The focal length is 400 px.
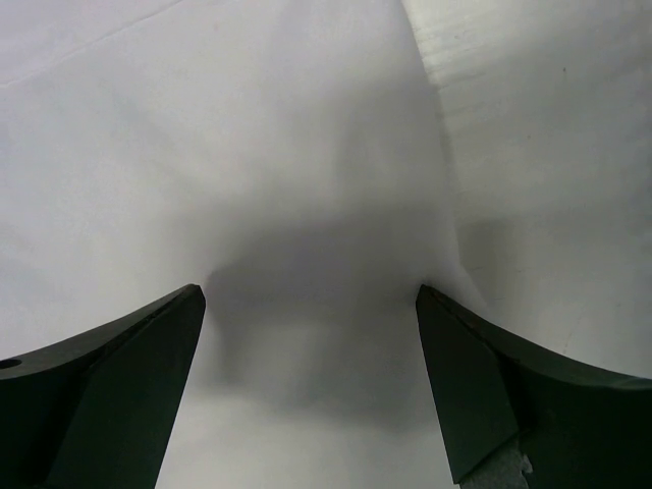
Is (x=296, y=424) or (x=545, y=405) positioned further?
(x=296, y=424)

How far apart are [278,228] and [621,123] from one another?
0.403ft

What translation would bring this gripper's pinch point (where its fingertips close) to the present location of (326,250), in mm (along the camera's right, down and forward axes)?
(6, -17, 4)

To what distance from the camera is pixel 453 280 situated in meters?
0.152

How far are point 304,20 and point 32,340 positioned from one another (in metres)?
0.179

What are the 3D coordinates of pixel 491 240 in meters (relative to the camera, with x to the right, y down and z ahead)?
(0.061, -0.004, 0.146)

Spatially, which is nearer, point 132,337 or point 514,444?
point 514,444

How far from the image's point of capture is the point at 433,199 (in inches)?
5.67

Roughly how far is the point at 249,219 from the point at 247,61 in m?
0.056

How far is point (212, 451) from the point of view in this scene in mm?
187

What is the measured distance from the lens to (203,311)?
0.498 ft

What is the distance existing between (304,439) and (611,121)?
0.173 meters

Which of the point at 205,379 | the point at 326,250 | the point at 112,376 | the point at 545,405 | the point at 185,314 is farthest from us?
the point at 205,379

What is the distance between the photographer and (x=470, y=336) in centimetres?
9.7

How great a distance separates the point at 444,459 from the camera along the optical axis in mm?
176

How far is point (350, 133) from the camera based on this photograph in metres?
0.140

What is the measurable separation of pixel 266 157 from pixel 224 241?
1.46 inches

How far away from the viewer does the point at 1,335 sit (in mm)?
180

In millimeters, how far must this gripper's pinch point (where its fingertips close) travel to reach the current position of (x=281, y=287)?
16

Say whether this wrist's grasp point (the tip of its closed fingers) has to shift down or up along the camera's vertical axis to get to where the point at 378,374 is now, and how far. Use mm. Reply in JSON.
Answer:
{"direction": "down", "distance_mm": 35}

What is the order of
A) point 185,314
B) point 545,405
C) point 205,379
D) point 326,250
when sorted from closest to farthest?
point 545,405 → point 185,314 → point 326,250 → point 205,379

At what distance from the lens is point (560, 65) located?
0.128 meters

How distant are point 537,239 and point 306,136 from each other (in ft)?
0.301

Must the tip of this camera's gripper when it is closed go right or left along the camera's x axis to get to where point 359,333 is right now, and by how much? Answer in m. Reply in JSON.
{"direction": "right", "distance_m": 0.020}

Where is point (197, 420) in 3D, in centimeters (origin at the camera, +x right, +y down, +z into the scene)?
(-6.0, 7.8, 18.3)

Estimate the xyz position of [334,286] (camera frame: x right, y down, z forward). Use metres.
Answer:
(0.003, 0.014, 0.157)

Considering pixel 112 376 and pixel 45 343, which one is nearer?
pixel 112 376
